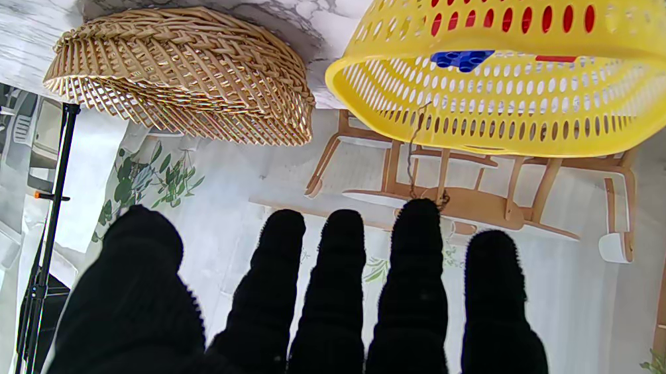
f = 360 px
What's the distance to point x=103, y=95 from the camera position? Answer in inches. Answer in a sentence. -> The distance from the camera to point x=103, y=95 is 17.7 inches.
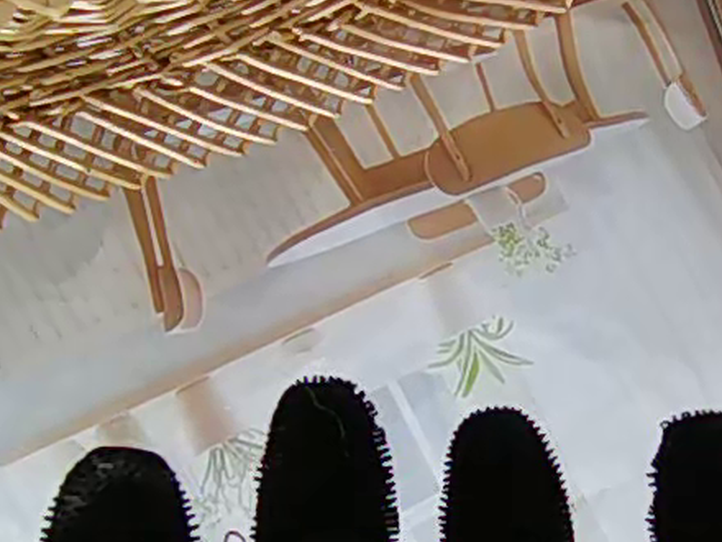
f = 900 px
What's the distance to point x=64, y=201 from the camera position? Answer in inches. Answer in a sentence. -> The distance from the camera to point x=64, y=201 is 15.2 inches.
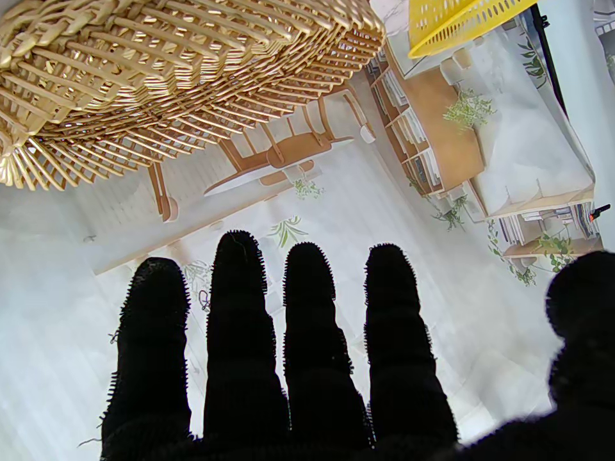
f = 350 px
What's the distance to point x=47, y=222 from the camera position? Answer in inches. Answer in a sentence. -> The distance from the camera to point x=47, y=222 is 23.9 inches.
